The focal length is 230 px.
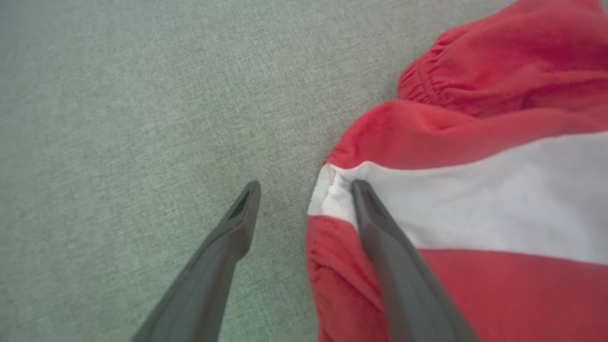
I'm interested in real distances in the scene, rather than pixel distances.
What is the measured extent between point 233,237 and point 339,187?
50mm

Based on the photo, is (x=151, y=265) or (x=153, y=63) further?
(x=153, y=63)

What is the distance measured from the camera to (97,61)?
0.131 m

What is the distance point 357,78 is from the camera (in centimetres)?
12.7

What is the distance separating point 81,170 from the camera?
11.2cm

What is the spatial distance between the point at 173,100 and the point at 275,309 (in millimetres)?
119

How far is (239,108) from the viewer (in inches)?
4.77

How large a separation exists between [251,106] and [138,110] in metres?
0.062

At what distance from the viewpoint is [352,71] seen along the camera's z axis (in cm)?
12.8

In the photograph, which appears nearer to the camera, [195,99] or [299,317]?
[299,317]

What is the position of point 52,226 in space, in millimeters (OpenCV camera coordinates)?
(-125, 23, 106)

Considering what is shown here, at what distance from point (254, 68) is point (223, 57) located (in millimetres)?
21

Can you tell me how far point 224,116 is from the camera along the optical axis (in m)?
0.120

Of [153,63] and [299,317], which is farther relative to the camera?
[153,63]

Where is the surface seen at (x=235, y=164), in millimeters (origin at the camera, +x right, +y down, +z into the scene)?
(-35, -8, 114)

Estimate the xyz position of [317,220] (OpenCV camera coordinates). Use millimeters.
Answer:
(6, 18, 102)

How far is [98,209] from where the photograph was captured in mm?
108

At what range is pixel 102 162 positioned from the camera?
4.47 inches

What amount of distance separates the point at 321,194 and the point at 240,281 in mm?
55

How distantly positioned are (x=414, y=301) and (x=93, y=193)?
146mm

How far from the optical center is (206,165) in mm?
114
